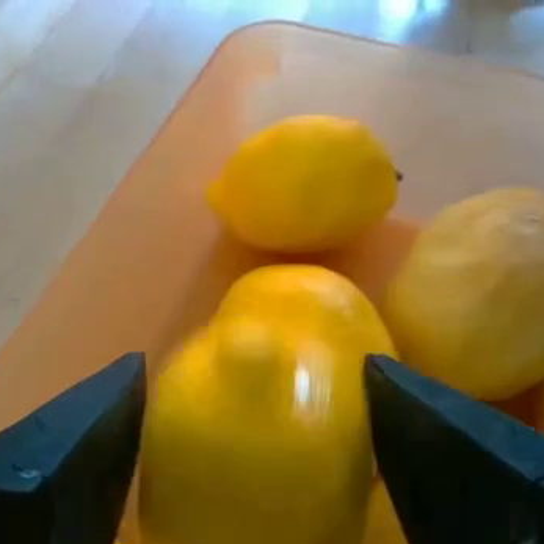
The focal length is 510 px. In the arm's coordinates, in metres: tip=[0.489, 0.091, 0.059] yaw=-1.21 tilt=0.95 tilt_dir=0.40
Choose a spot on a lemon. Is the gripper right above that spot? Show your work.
Lemon: at (254, 416)
Going straight down, the gripper lands at: (259, 375)
Gap right in the picture ≈ -0.002 m
Gap up in the picture ≈ -0.015 m
Picture right, in the arm's axes = (cos(yaw), sin(yaw)) = (cos(-1.21), sin(-1.21)) = (0.353, -0.936)
Picture up, in the arm's axes = (-sin(yaw), cos(yaw)) = (0.936, 0.353)
Move = gap right * picture right + gap up * picture up = -0.002 * (0.353, -0.936) + (-0.015) * (0.936, 0.353) = (-0.015, -0.003) m
Goal = tip + move = (0.489, 0.091) + (-0.015, -0.003) = (0.474, 0.088) m
Distance to move = sqrt((-0.015)^2 + (-0.003)^2) = 0.015 m
Lined up (within 0.02 m)? 0.015 < 0.02, so yes
